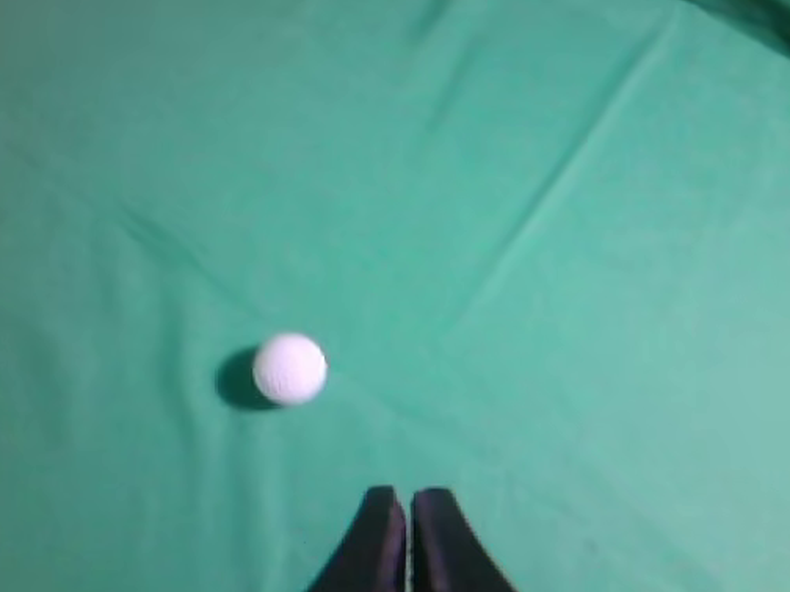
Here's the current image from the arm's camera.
What would you say the width of the ball at (289, 365) is? Answer in cm. A rough figure will do. Answer in JSON.

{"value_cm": 4}

